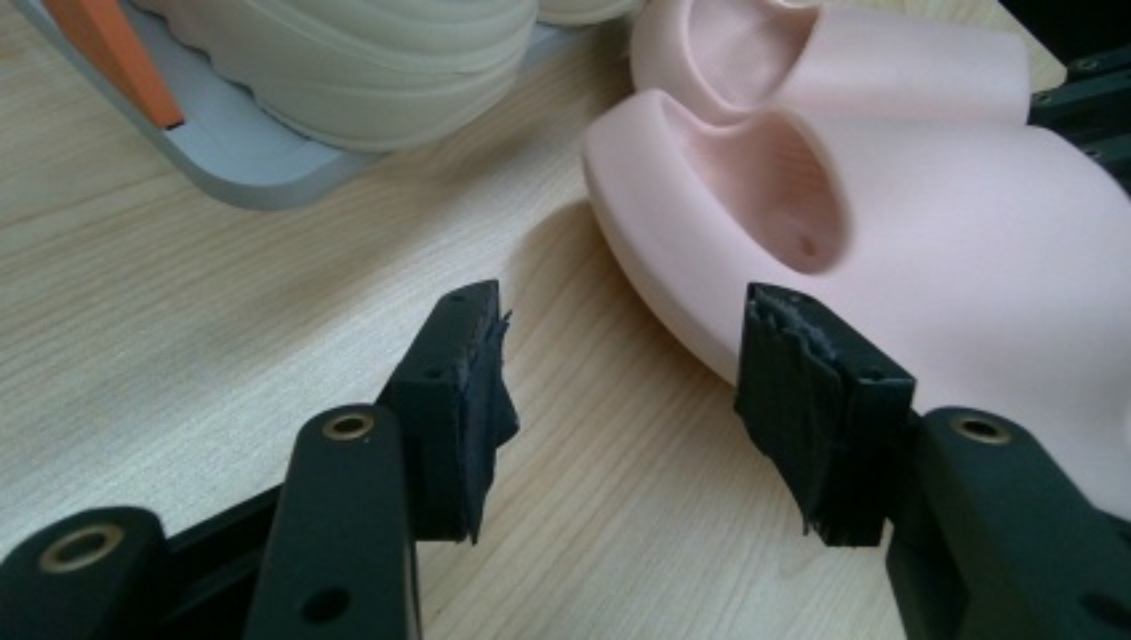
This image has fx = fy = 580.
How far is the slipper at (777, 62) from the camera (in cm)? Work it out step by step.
Real size ~ 13.7 cm
Endpoints: (633, 62), (1025, 62)
Apparent size = 1025 - 633 = 392 px
Distance from the camera = focal length * real size / apparent size = 580 * 13.7 / 392 = 20.3 cm
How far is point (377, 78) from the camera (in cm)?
14.8
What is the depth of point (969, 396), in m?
0.153
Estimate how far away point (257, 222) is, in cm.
16.6
